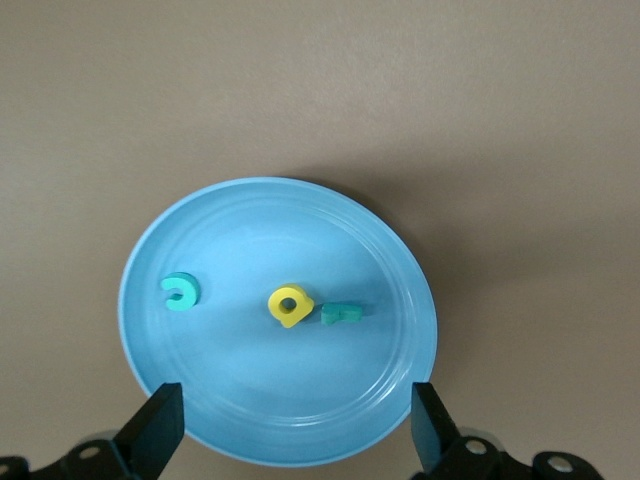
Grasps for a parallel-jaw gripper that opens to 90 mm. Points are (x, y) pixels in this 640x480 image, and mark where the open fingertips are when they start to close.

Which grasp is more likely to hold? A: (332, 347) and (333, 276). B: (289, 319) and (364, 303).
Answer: A

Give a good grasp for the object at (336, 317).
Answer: [[333, 272], [339, 350]]

